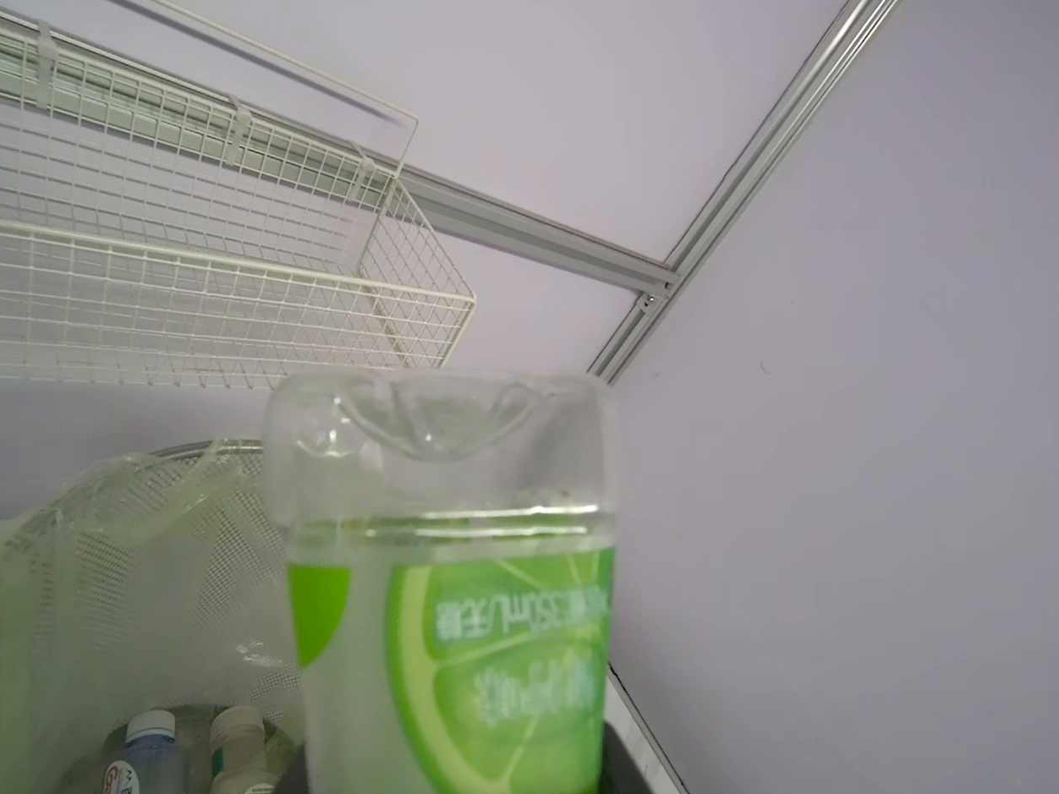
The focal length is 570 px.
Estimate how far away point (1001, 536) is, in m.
0.52
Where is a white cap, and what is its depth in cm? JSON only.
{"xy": [155, 723], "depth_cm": 42.9}
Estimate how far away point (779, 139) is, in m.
0.65
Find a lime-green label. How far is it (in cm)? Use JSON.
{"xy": [499, 627], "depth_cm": 6.8}
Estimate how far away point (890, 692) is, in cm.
57.9
